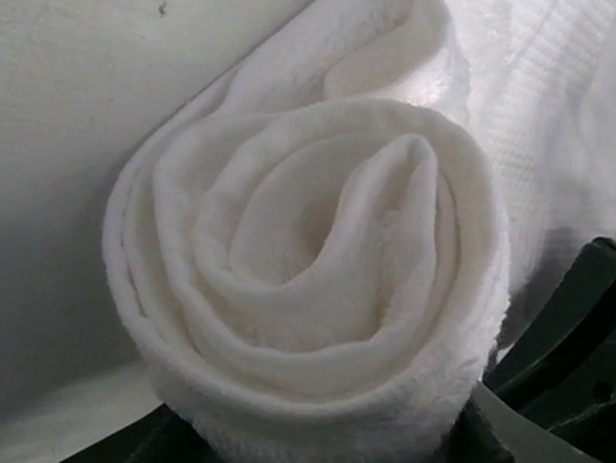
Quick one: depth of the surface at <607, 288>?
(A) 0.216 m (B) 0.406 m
(A) 0.216 m
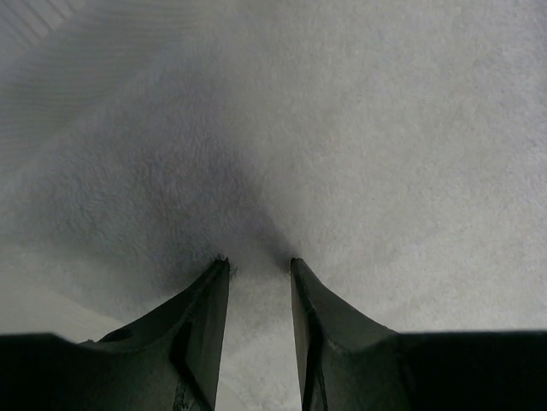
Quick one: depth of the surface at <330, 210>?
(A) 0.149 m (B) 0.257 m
(A) 0.149 m
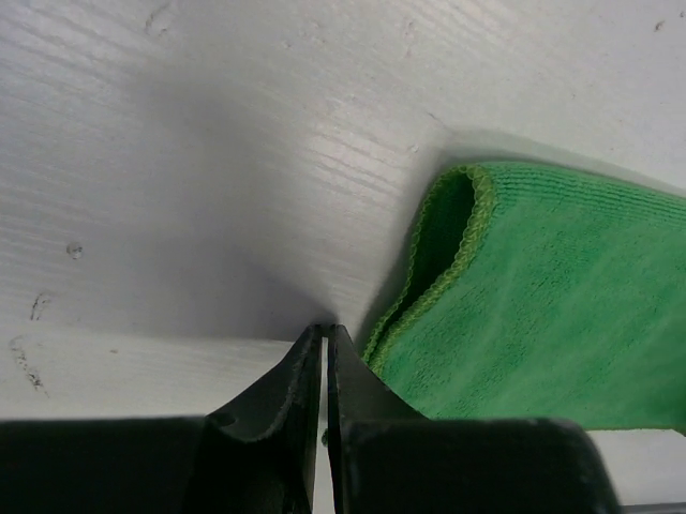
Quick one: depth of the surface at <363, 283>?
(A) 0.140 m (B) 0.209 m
(A) 0.140 m
